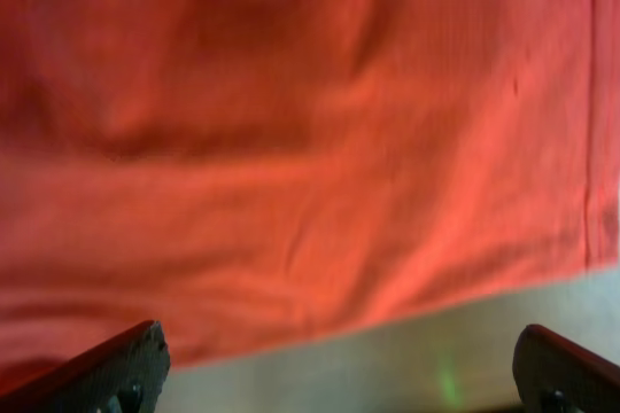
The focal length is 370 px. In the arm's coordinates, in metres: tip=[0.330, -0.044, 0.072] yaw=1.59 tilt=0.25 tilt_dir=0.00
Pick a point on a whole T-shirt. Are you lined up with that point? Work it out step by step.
Whole T-shirt: pixel (281, 172)
Where the gripper would land: (343, 169)
Gap right in the image ≈ -0.026 m
Gap up in the image ≈ -0.002 m
Image right, in the arm's axes = (cos(yaw), sin(yaw)) = (cos(1.59), sin(1.59)) = (-0.019, 1.000)
Image up, in the arm's axes = (-sin(yaw), cos(yaw)) = (-1.000, -0.019)
Move = gap right × image right + gap up × image up = -0.026 × (-0.019, 1.000) + (-0.002) × (-1.000, -0.019) = (0.002, -0.026) m
Target = tip + move = (0.330, -0.044) + (0.002, -0.026) = (0.332, -0.070) m
Length of the move = √(0.002² + (-0.026)²) = 0.026 m
Lined up (within 0.02 m)? 0.026 ≥ 0.02, so no
